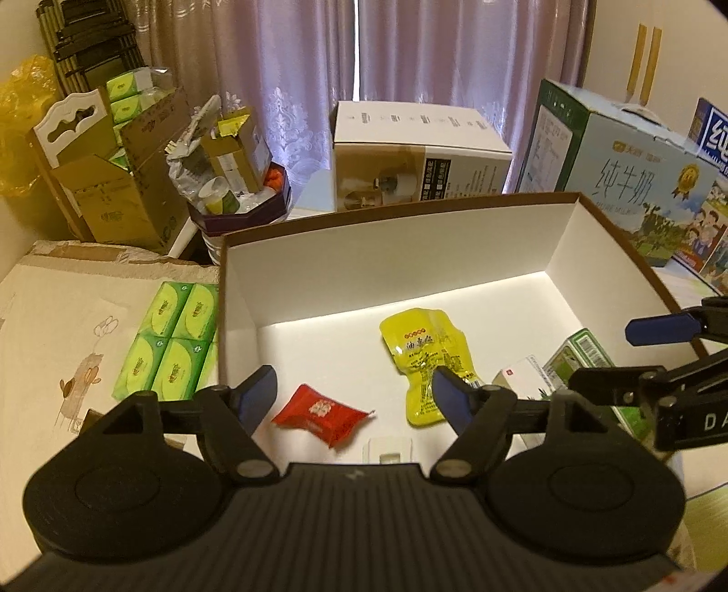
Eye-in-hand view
[request] Is the distance from the camera to the spot at pixel (560, 32) greater than the distance to the spot at pixel (410, 219)?
[reply] yes
[request] Find the distance between the spot at pixel (323, 263) and the camera. [inches] Leave out the unit.
[reply] 10.8
[request] Looking at this photo, is the spot at pixel (523, 188) or the spot at pixel (269, 250) farther from where the picture was taken?
[reply] spot at pixel (523, 188)
[request] Depth to the spot at pixel (383, 231), please. [inches] Leave out the unit.
[reply] 10.5
[request] How far do you reckon the spot at pixel (323, 263) is from the spot at pixel (523, 188), in inches? Leave out the unit.
[reply] 12.9
[request] What's the z-distance of the spot at pixel (194, 47) from the camera, in inches? Leave out the unit.
[reply] 40.6
